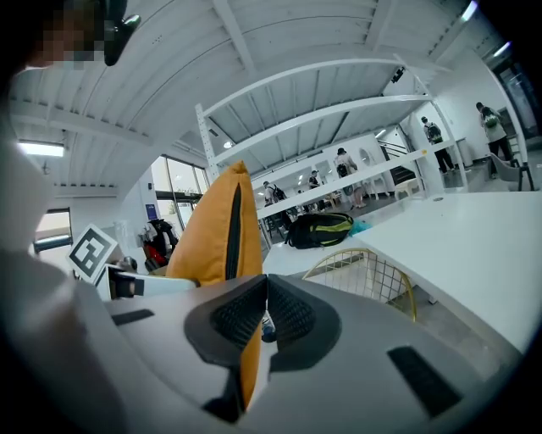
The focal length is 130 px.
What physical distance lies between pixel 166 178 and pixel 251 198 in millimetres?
5425

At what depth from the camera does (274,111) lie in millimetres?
957

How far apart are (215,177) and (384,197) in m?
3.600

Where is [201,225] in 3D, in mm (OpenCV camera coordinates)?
(-88, 15, 150)

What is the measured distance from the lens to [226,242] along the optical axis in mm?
144

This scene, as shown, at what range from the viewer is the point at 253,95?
0.716 m

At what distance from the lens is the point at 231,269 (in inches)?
5.52

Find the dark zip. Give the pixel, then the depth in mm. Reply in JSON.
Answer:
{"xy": [233, 230], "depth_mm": 152}

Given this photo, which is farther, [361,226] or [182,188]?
[182,188]

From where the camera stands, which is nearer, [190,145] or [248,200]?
[248,200]

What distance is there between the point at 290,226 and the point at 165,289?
818 millimetres

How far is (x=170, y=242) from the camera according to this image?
2.906 metres

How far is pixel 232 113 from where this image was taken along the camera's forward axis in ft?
2.655

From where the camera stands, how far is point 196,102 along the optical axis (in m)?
1.245

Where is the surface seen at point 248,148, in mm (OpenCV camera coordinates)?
(-131, -379, 701)

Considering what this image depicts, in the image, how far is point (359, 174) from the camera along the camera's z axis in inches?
22.62

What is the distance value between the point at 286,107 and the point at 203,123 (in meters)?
0.720

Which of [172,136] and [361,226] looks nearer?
[361,226]
